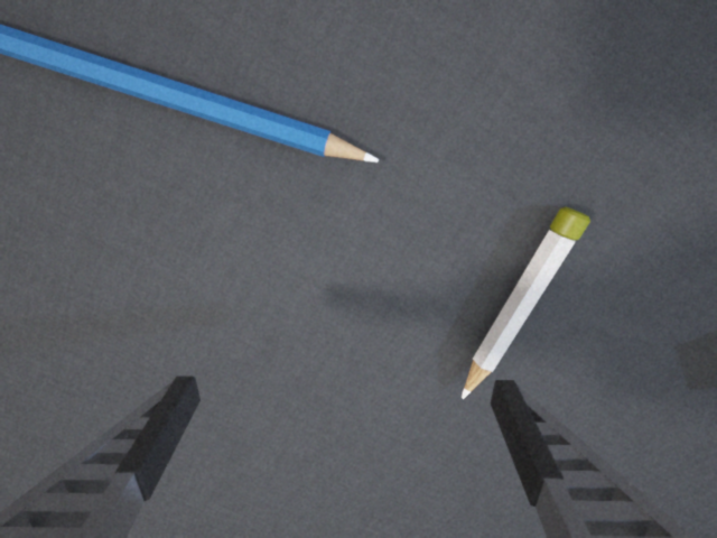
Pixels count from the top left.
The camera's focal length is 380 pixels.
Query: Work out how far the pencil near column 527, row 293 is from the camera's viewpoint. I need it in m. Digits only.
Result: 0.135
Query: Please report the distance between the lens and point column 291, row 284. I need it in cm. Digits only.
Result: 15.1
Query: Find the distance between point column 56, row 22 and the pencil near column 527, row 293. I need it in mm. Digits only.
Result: 177
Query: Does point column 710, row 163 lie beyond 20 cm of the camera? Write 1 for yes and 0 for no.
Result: 0
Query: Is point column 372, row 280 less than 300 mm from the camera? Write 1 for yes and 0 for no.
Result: 1
